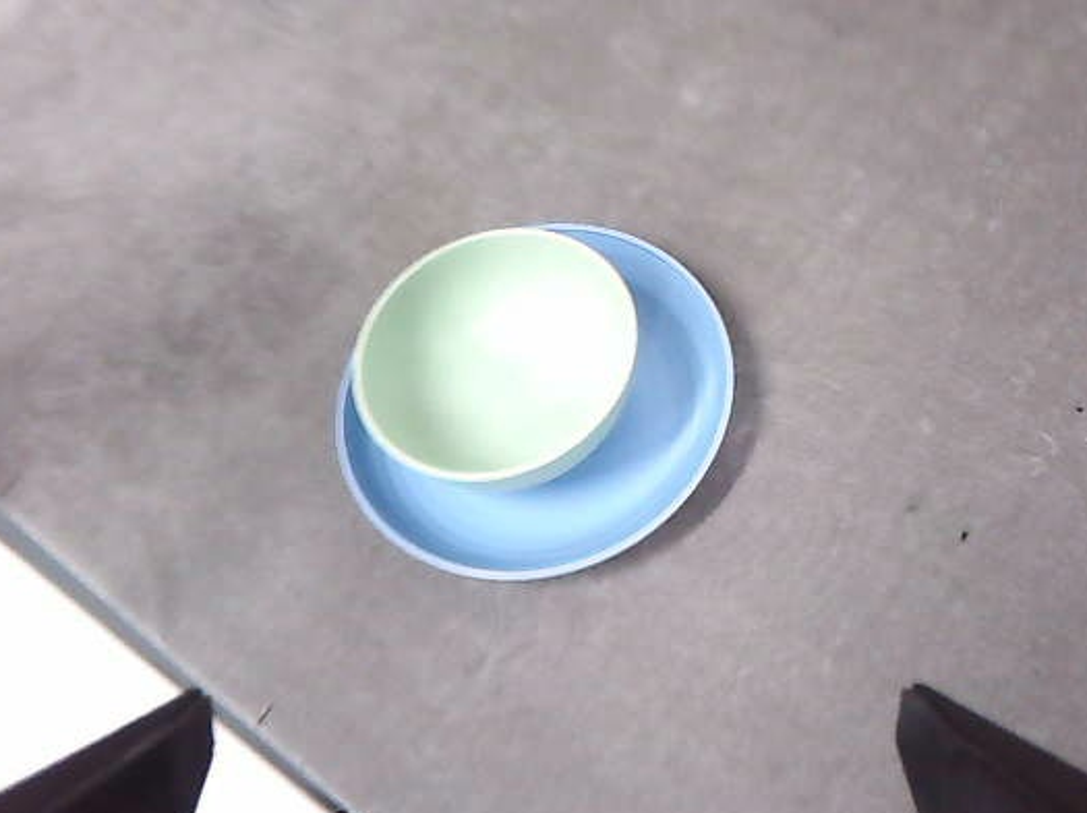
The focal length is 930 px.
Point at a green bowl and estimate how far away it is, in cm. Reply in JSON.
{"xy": [493, 352], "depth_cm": 48.1}
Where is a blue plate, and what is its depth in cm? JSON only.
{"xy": [572, 522], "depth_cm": 44.6}
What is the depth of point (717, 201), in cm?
51.1
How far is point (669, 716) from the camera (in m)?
0.405
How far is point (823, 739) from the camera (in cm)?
38.8
